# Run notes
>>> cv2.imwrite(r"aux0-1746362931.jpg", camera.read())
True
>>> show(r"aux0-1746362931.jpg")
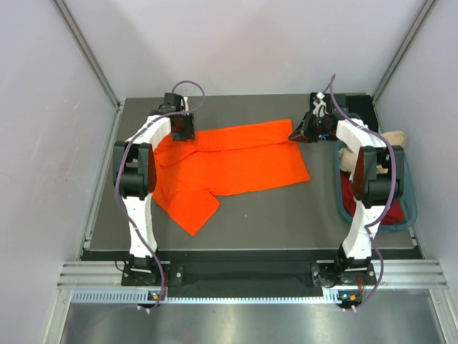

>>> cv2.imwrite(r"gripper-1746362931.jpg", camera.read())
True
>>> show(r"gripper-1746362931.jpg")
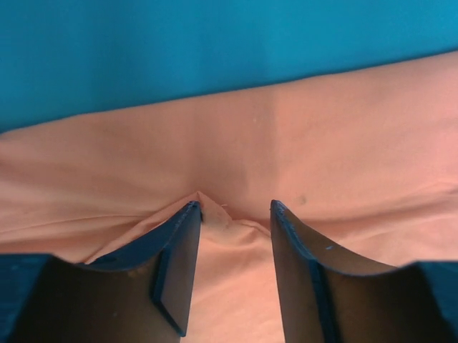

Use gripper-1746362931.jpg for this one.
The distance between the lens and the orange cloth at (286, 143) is 6.5 inches.
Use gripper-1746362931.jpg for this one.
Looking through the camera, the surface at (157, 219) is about 6.4 inches away.
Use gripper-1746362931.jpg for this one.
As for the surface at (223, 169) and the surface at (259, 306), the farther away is the surface at (259, 306).
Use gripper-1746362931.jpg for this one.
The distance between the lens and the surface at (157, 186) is 6.3 inches.
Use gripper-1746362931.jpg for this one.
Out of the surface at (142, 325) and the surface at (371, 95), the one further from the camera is the surface at (371, 95).
